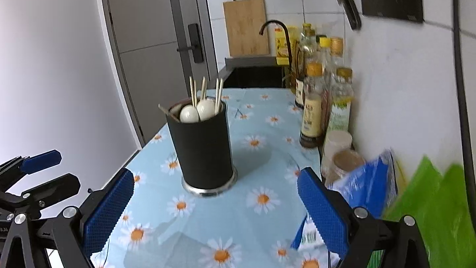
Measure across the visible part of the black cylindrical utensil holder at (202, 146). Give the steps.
True span ≈ 9.9 cm
Edge pixels: (178, 158), (230, 145)
Span in pixels = √((230 − 178)² + (158 − 145)²) = 54 px
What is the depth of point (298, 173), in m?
0.384
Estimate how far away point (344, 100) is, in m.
0.327
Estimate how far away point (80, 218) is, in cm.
6.2
